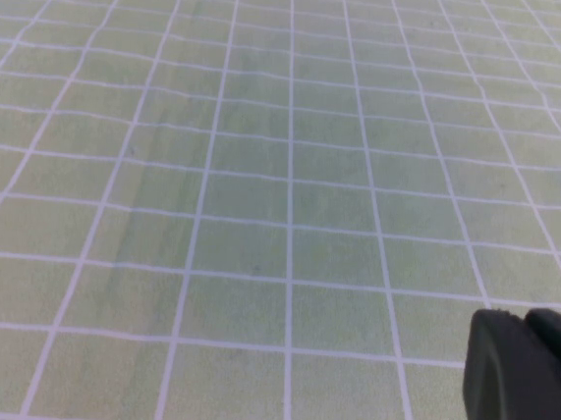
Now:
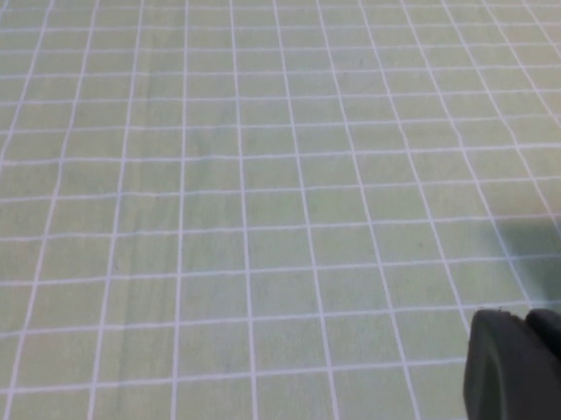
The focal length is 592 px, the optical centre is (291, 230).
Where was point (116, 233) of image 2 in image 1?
[137, 121]
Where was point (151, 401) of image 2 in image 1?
[153, 290]
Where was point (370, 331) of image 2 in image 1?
[442, 260]
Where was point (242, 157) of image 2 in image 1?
[293, 79]
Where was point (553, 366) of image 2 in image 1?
on the gripper
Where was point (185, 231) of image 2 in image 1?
[219, 132]
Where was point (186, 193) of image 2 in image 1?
[224, 100]
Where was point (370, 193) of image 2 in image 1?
[441, 131]
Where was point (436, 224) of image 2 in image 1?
[521, 170]
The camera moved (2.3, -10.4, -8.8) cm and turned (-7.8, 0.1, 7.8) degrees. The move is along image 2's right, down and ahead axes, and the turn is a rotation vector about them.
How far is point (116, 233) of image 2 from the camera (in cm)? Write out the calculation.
In image 1: (137, 121)
Lens distortion: small
With the camera's turn undone = (137, 121) rotated by (7.8, -0.1, -7.8) degrees = (111, 58)
Shift in y = 58 - 233 = -175 px
Pixels from centre = 58 - 230 = -172 px
Depth = (focal length * move down - pixels from centre * move ahead) / shift = (592 * (-10.4) - (-172) * (-8.8)) / (-175) = (-6156.8 - 1513.6) / (-175) = -7670.4 / (-175) = 43.8 cm
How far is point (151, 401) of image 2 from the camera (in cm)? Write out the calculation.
In image 1: (153, 290)
Lens distortion: small
With the camera's turn undone = (153, 290) rotated by (7.8, -0.1, -7.8) degrees = (157, 228)
Shift in y = 228 - 401 = -173 px
Pixels from centre = 228 - 230 = -2 px
Depth = (focal length * move down - pixels from centre * move ahead) / shift = (592 * (-10.4) - (-2) * (-8.8)) / (-173) = (-6156.8 - 17.6) / (-173) = -6174.4 / (-173) = 35.7 cm
